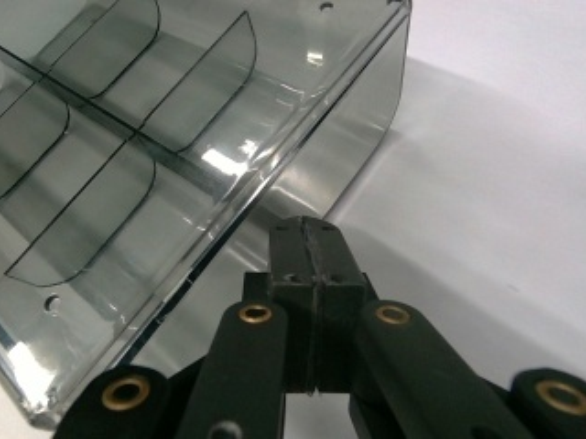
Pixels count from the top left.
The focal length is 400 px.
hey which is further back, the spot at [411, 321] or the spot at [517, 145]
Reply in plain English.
That's the spot at [517, 145].
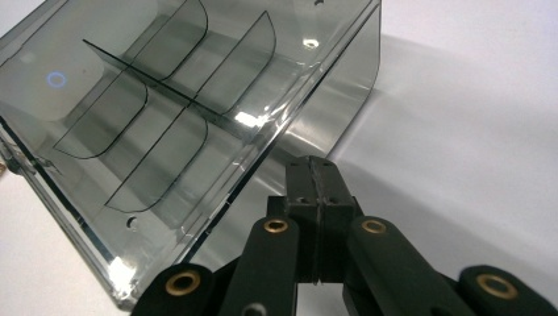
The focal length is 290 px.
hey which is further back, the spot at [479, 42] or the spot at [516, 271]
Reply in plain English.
That's the spot at [479, 42].
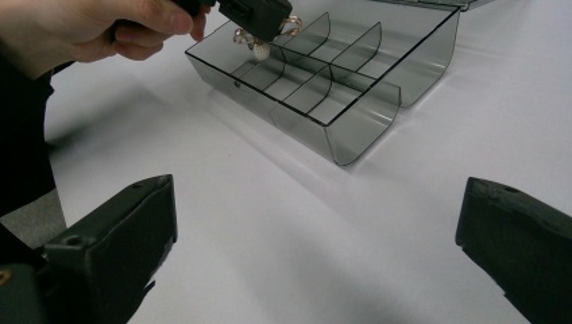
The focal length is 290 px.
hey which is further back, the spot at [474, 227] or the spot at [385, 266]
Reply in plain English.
That's the spot at [385, 266].
